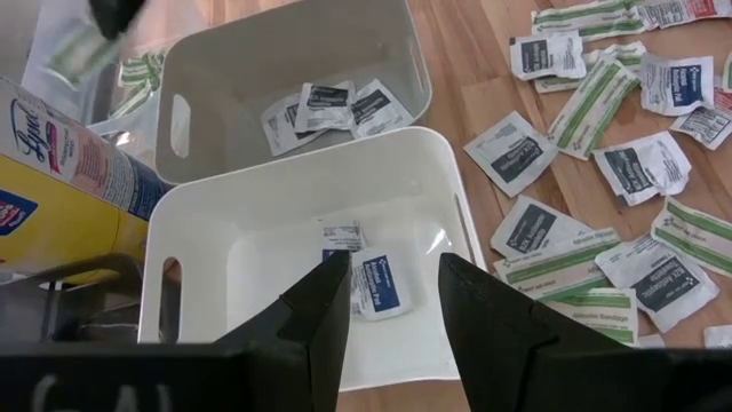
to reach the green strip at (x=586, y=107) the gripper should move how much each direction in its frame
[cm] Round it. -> right 16; up 3; forward 20
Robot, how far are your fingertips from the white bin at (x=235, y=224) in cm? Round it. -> 21
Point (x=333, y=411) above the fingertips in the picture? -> no
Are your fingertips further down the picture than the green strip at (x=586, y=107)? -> yes
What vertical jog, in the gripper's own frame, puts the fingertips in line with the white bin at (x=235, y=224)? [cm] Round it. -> down 5
